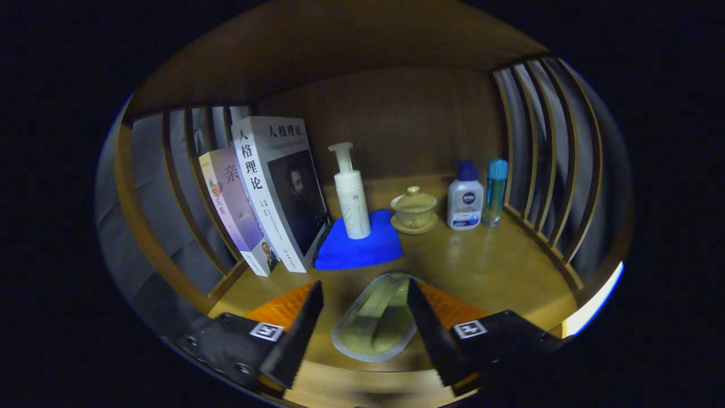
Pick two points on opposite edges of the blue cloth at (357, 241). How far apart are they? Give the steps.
True size: about 12.9 cm
Endpoints: (318, 251), (397, 232)
Size in pixels = sqrt((397 - 318)^2 + (251 - 232)^2) = 81 px
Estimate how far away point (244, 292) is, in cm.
22.4
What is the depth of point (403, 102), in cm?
28.8
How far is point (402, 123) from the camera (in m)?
0.310
